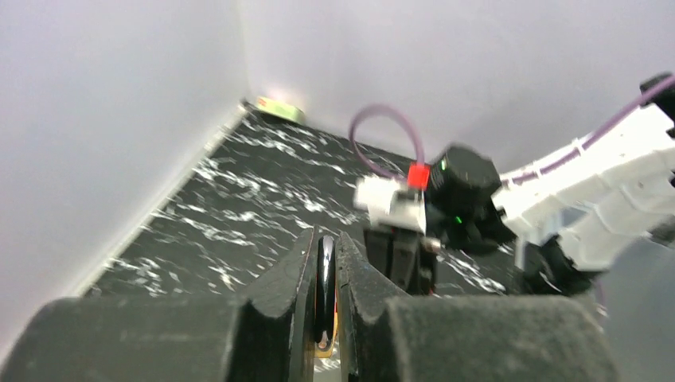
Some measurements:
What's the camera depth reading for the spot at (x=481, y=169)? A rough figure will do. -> 374 mm
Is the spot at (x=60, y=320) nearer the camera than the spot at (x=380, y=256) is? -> yes
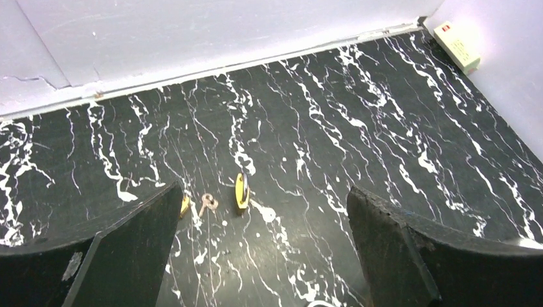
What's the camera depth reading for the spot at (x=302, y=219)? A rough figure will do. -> 406 mm
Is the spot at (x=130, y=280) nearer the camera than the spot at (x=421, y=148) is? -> yes
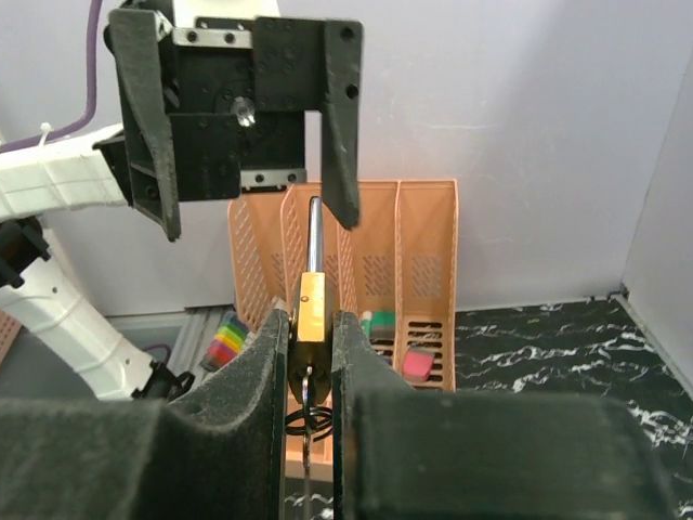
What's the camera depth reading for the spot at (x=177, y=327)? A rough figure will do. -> 882 mm
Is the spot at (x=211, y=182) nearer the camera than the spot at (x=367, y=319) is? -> yes
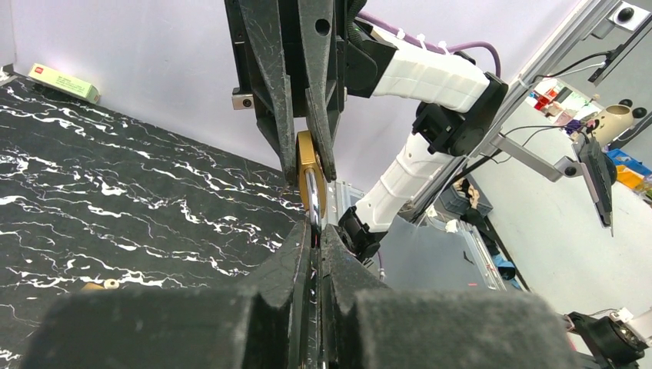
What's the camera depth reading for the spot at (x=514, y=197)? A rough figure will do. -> 2736 mm
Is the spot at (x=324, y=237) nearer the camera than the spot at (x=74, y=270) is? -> yes
